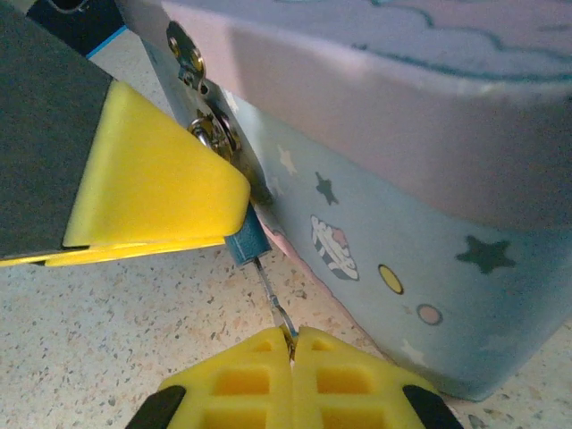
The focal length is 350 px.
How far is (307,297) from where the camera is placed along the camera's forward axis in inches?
5.58

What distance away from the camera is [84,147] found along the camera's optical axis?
0.065m

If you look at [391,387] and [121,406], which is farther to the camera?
[121,406]

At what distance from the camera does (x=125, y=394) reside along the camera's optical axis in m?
0.149

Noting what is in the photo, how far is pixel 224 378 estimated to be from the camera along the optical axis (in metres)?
0.071

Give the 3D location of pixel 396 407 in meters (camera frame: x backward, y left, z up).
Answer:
(-0.057, -0.018, -0.031)

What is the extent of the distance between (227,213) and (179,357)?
0.094 m

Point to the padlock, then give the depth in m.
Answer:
(246, 242), 0.097 m

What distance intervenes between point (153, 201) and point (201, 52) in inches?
1.33

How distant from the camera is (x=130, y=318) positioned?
174mm

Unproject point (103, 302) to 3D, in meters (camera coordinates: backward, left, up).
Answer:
(-0.188, 0.100, -0.046)

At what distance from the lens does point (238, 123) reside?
0.087 metres

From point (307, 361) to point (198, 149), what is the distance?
51 millimetres

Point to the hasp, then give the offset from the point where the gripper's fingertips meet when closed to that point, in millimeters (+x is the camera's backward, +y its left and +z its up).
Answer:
(186, 45), offset (14, 24, 74)

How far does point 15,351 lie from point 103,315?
0.061 metres

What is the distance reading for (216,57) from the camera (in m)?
0.071

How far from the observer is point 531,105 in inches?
1.37

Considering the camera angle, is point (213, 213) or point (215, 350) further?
point (215, 350)

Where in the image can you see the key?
(271, 299)

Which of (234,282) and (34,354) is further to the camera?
(34,354)
